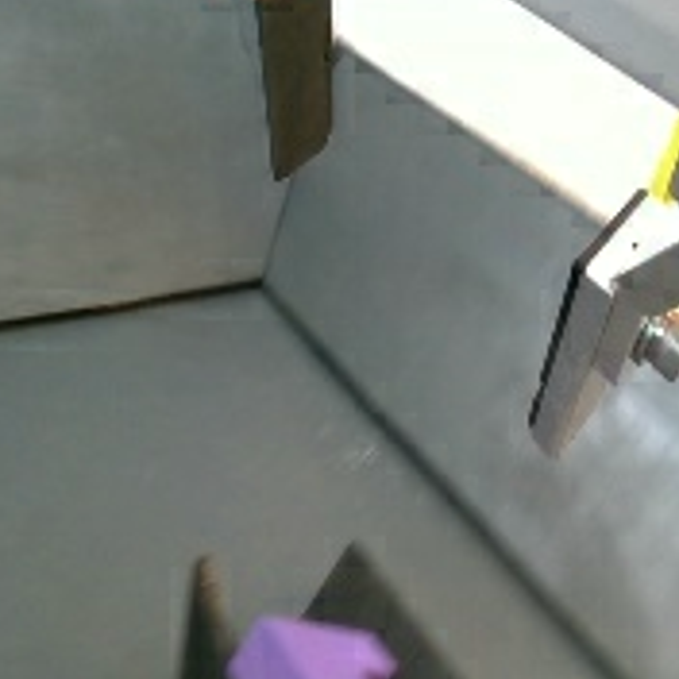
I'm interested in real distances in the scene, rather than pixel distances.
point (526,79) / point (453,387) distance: 0.263 m
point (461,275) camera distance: 0.487 m
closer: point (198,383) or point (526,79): point (198,383)
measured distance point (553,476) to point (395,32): 0.435 m
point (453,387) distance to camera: 0.452 m
